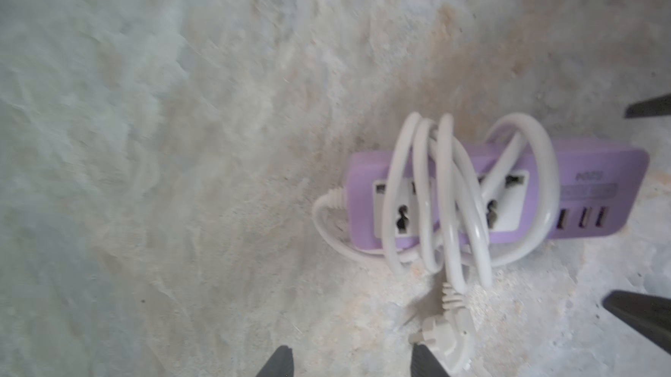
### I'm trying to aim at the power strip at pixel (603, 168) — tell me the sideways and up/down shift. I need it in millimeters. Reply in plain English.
About 125 mm to the right and 48 mm up.

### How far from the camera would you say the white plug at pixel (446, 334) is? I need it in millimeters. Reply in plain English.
181 mm, roughly.

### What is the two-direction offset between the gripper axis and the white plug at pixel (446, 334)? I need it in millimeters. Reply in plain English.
The sideways and vertical offset from the gripper's axis to the white plug at pixel (446, 334) is 66 mm to the right and 69 mm down.

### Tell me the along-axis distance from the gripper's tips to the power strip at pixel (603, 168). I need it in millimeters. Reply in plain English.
Around 60 mm to go.

